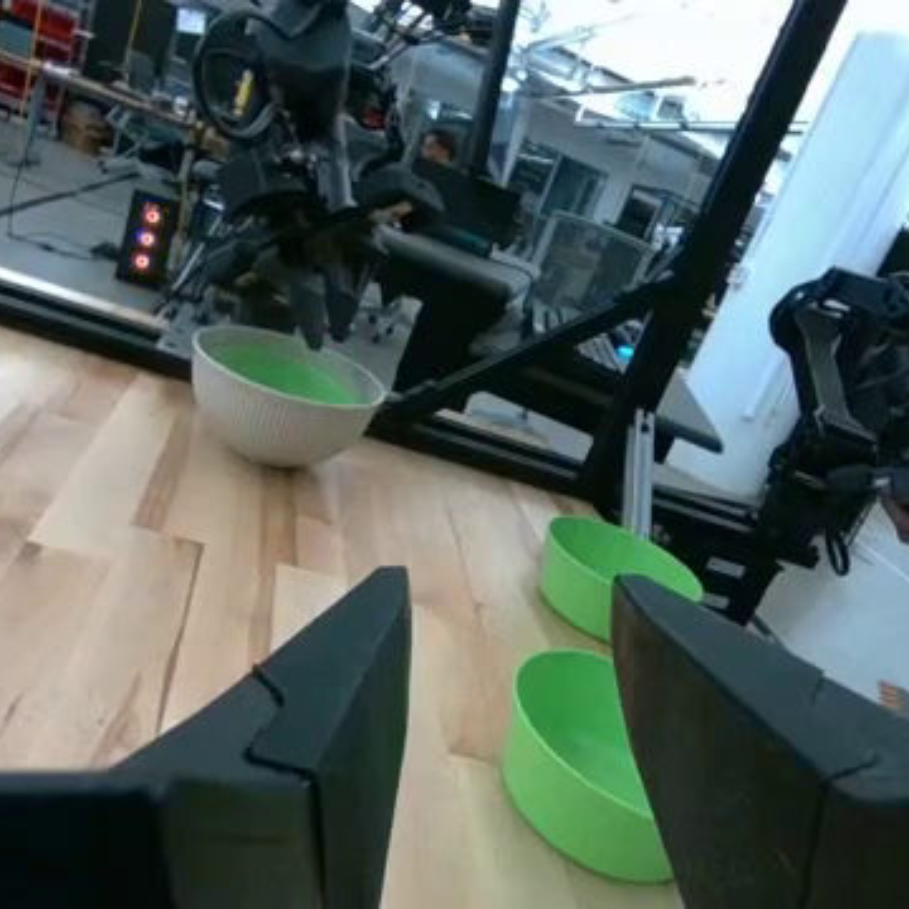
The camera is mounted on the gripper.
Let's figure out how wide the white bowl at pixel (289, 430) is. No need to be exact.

~128 mm.

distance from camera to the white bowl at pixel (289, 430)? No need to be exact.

~573 mm.

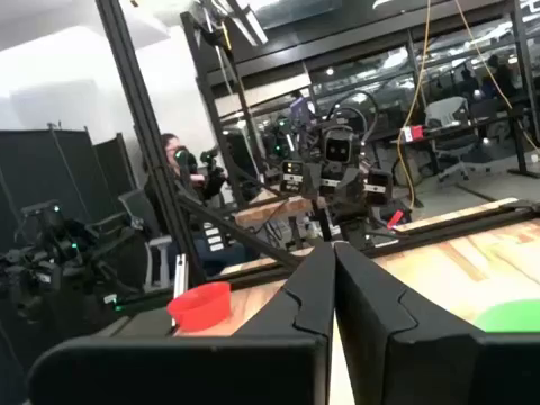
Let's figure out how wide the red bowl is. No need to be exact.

~103 mm.

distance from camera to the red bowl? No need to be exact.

~642 mm.

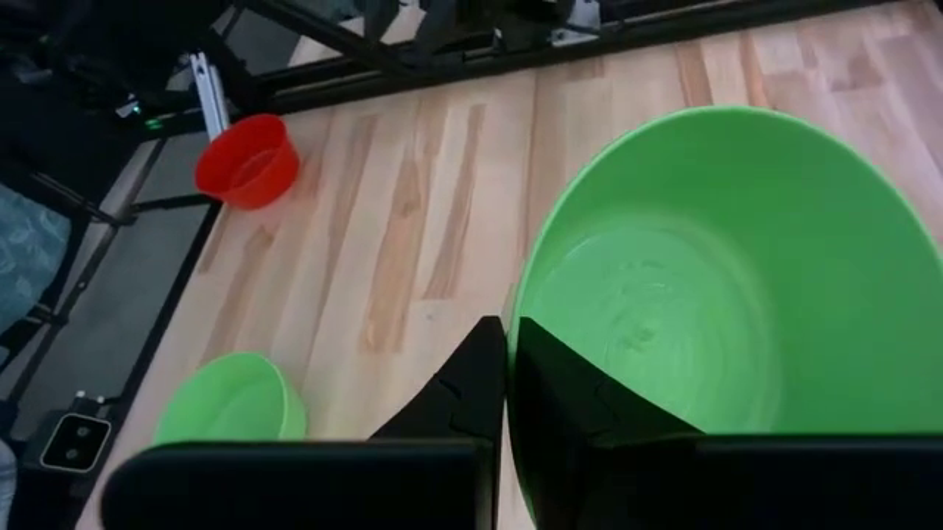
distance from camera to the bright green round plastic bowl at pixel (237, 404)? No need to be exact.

~411 mm.

